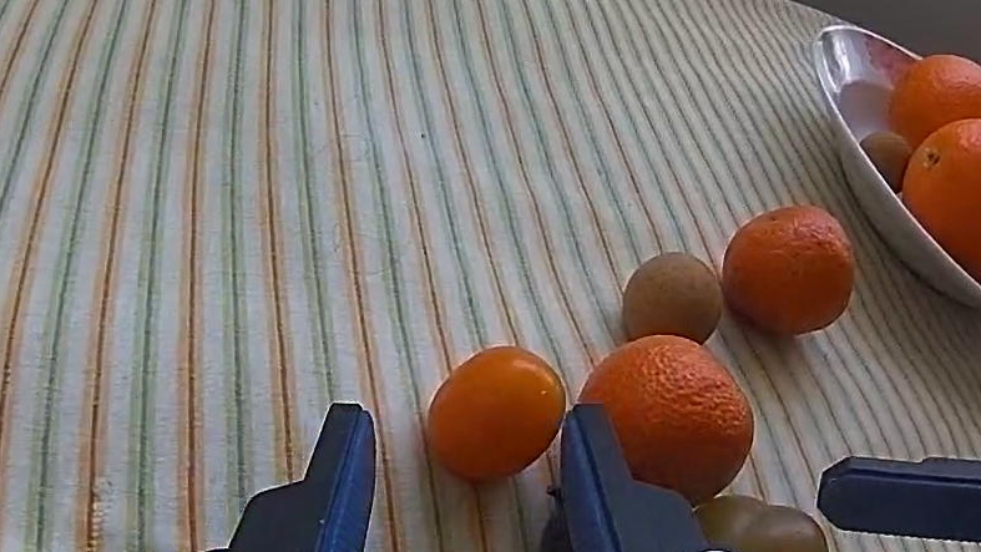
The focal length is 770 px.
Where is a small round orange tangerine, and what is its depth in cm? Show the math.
Location: (500, 405)
Edges: (456, 474), (535, 354)
Size in the image = sqrt((535 - 456)^2 + (474 - 354)^2) = 144 px
Actual size ≈ 2.7 cm
Depth = focal length * actual size / size in the image = 770 * 2.7 / 144 = 14.4 cm
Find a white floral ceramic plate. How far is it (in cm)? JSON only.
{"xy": [860, 67], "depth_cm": 31.7}
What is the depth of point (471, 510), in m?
0.14
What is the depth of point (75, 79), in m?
0.18
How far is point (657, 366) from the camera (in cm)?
14.4
